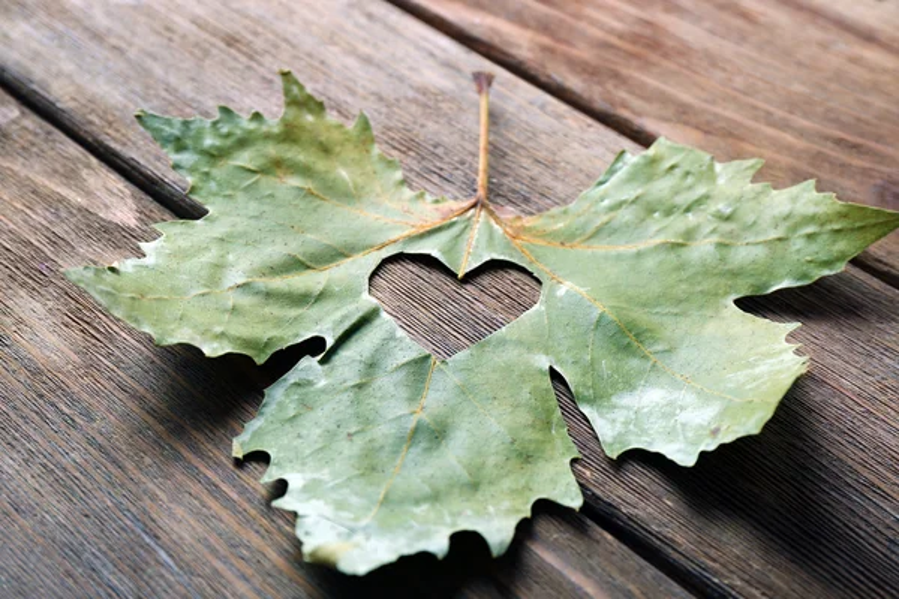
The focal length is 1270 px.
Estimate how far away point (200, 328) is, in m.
0.259
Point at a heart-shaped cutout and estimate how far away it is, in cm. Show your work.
Position in the image: (451, 300)
Edges: (372, 295), (535, 303)
Size in pixels = √((535 − 372)² + (303 − 295)²) = 163 px
Real size ≈ 3.6 cm
Depth = focal length × real size ÷ size in pixels = 1270 × 3.6 ÷ 163 = 28.0 cm
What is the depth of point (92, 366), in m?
0.270
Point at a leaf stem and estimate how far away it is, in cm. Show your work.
Position in the image: (484, 134)
Edges: (483, 204), (484, 72)
Size in pixels = √((484 − 483)² + (204 − 72)²) = 132 px
Real size ≈ 3.4 cm
Depth = focal length × real size ÷ size in pixels = 1270 × 3.4 ÷ 132 = 32.7 cm
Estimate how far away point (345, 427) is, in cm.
25.3
